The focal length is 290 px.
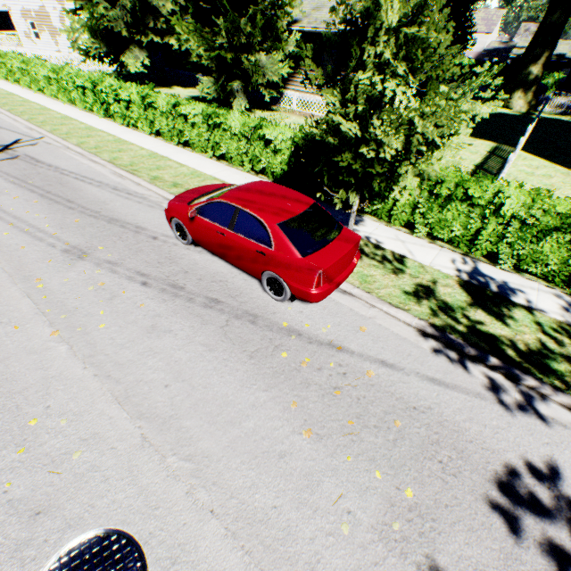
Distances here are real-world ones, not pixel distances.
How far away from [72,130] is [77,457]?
1557cm

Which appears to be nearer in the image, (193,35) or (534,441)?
(534,441)

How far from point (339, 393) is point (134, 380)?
318 cm

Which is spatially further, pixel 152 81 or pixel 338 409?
pixel 152 81

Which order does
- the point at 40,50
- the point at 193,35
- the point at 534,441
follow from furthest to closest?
the point at 40,50 → the point at 193,35 → the point at 534,441

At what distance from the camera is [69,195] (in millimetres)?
8797

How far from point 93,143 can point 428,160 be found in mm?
13643

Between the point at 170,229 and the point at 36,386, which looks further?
the point at 170,229

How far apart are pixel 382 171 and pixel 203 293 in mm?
4121

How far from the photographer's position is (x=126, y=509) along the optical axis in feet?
10.6

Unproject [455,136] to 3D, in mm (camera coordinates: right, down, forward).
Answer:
(3142, -2746, 5277)

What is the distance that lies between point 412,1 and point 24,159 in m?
13.5

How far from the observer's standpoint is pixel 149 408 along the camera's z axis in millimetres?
4102

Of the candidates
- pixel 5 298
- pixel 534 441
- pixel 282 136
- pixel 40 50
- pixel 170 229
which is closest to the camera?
pixel 534 441

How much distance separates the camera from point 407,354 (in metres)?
5.09

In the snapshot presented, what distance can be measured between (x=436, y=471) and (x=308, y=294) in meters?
3.13

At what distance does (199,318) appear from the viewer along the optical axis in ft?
17.7

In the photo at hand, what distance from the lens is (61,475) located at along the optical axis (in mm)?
3439

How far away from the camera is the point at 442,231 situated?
7508mm

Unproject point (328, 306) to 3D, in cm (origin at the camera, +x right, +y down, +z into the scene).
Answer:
(89, 43, 589)

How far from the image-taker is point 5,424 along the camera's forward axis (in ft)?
12.6

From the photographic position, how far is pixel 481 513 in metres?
3.41

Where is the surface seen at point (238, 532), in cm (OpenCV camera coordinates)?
(-52, 272, 314)
